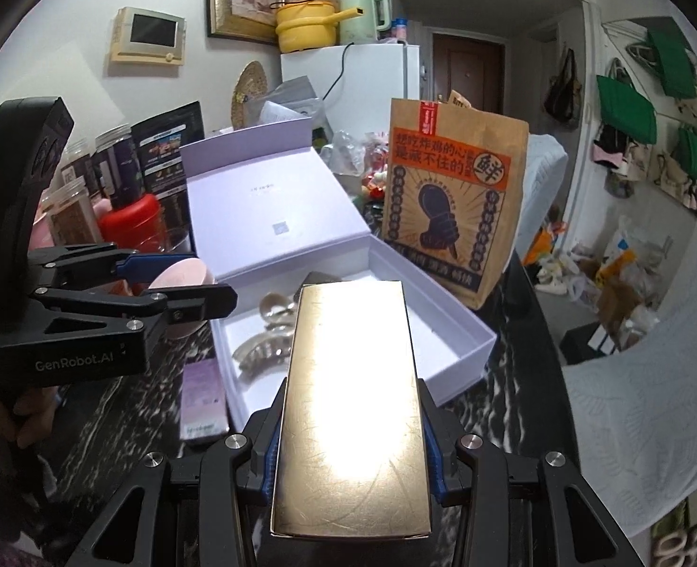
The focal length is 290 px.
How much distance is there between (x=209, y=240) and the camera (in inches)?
13.44

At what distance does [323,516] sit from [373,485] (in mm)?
17

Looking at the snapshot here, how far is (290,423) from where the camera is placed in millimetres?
82

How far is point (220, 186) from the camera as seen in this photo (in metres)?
0.394

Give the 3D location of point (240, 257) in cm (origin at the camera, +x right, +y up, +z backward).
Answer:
(-13.0, 3.2, -33.3)

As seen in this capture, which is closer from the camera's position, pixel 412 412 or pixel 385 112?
pixel 412 412

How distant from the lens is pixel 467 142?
9.99 inches

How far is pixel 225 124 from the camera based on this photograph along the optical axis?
2.565 ft

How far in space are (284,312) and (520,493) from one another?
26.7 centimetres

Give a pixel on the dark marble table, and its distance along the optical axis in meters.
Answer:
(124,411), 0.230 meters

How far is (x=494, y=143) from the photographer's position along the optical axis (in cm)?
23.4

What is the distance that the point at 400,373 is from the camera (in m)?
0.094

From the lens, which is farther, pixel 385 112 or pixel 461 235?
pixel 385 112

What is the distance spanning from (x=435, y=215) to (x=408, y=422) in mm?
283

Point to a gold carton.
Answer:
(351, 411)

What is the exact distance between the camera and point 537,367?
26.2 centimetres

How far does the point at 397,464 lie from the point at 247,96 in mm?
828

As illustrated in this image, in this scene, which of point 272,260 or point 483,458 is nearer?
point 483,458

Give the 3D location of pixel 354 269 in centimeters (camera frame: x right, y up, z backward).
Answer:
(0.8, 1.9, -40.2)
